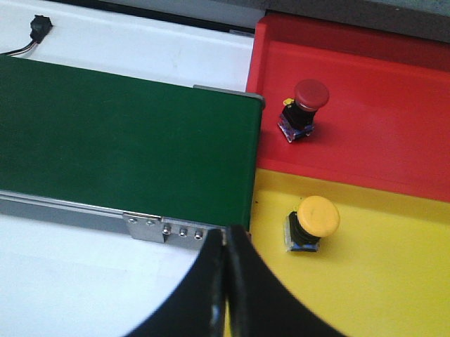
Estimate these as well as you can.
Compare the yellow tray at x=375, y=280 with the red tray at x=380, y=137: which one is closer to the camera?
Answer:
the yellow tray
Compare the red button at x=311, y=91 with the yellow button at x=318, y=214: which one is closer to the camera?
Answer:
the yellow button
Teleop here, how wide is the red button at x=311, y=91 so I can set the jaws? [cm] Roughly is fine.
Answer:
4 centimetres
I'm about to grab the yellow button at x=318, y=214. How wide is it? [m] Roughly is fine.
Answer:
0.04 metres
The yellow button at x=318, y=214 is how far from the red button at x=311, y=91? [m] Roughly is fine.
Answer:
0.14 metres
